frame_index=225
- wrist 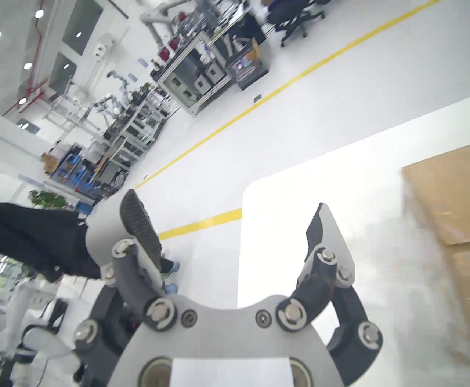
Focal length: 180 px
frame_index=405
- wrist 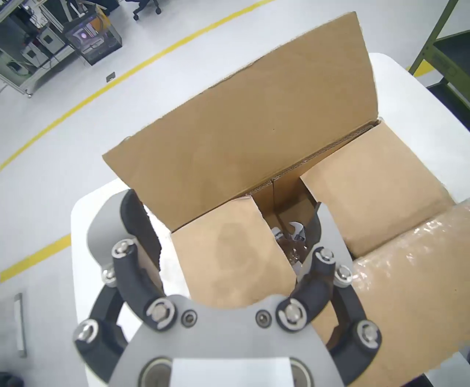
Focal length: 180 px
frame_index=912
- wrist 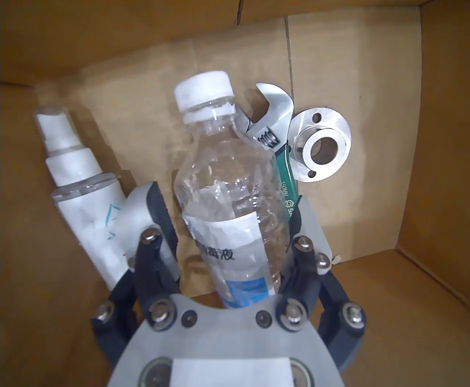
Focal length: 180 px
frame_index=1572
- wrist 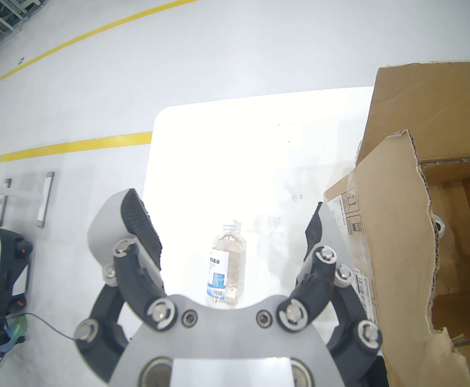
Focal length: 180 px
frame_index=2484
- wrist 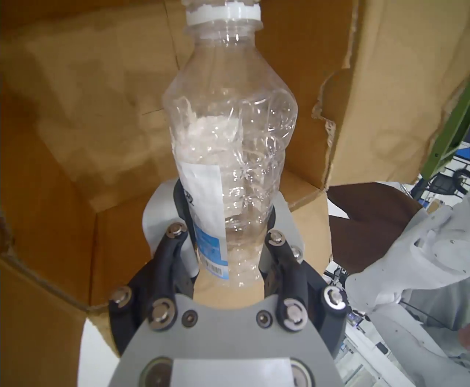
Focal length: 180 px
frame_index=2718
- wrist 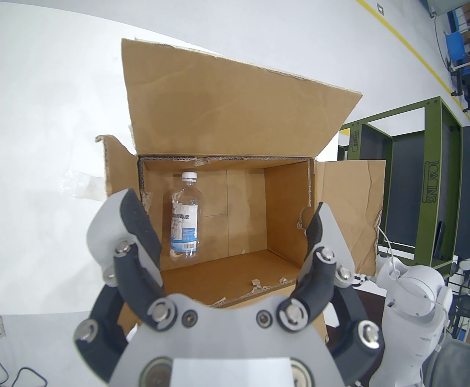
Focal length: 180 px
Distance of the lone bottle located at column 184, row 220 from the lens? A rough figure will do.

0.3 m

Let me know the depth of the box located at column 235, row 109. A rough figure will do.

0.2 m

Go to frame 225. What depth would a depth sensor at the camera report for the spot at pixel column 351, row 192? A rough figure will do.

0.4 m

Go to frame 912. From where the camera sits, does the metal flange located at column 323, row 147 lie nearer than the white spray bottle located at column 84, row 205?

No

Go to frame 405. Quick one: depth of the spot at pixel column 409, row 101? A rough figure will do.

0.4 m

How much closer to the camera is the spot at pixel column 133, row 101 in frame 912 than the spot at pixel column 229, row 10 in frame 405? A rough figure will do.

1.5 m

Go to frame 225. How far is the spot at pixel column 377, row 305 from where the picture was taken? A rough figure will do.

0.3 m

